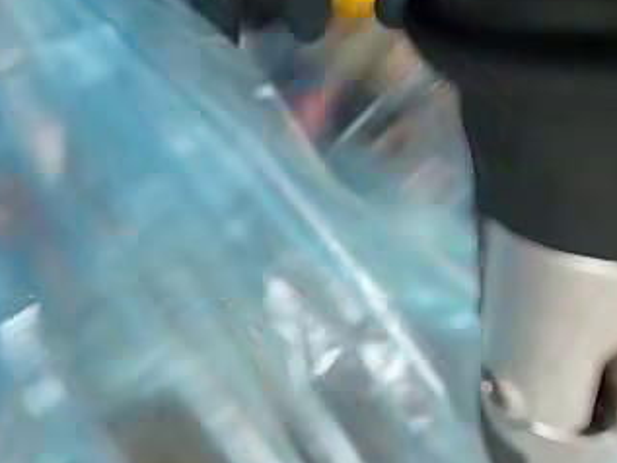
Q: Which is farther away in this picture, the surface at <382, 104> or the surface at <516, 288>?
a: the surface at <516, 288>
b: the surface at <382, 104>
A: b
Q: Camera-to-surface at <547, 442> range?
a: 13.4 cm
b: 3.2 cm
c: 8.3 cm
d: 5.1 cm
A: c
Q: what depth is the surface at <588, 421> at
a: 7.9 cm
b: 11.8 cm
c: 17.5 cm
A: a
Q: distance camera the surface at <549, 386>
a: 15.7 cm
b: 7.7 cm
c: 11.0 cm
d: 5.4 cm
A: b
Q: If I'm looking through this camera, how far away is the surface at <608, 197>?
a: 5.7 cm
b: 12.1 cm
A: a
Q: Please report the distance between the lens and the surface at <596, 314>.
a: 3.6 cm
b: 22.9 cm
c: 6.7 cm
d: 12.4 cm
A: c
